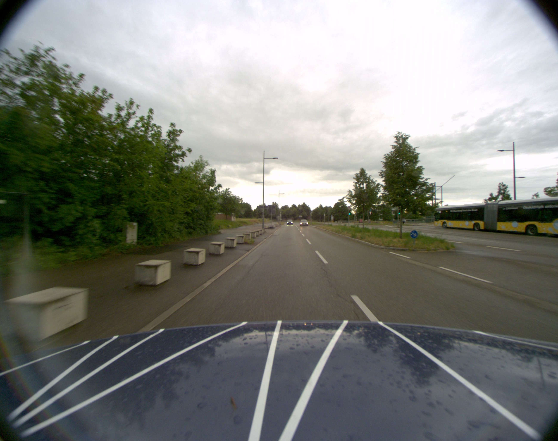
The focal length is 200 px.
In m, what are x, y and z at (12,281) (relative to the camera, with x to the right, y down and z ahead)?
(-6.52, 1.44, 4.77)

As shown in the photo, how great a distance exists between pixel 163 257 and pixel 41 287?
3586 millimetres

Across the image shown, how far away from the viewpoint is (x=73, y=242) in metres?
6.81

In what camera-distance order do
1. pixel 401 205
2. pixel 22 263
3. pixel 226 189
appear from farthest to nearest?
pixel 226 189
pixel 401 205
pixel 22 263

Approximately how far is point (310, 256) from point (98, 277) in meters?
7.48

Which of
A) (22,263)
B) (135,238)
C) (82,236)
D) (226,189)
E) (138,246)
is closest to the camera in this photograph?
(22,263)

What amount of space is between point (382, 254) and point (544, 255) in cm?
764

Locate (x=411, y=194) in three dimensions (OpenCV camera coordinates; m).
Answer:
(8.41, -1.78, 12.56)

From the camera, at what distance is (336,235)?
1994 cm

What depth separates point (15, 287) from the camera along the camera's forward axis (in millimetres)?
4517

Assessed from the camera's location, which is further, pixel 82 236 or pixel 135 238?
pixel 135 238

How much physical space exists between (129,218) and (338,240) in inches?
527

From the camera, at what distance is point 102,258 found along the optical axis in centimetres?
724

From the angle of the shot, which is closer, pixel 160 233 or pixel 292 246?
pixel 160 233

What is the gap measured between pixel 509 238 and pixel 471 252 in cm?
1238

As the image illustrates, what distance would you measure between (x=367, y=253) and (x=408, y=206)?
19.0ft

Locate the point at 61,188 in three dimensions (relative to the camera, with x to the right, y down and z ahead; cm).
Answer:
(-754, -117, 676)

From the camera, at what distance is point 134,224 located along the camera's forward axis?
10.1 m

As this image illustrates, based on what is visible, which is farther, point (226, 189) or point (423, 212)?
point (226, 189)

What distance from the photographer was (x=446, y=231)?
24.4m

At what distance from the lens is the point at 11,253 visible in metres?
5.52

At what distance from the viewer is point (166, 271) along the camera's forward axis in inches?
187

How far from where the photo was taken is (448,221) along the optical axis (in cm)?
2876
